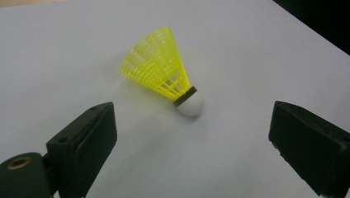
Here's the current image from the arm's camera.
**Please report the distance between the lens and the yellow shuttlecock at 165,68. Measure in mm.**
~159 millimeters

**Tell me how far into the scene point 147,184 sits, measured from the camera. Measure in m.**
~0.141 meters

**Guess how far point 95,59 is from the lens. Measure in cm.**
~19.5 centimeters

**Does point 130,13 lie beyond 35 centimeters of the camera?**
No

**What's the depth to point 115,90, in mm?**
~180 millimeters

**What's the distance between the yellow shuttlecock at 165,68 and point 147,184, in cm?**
~9.7 centimeters

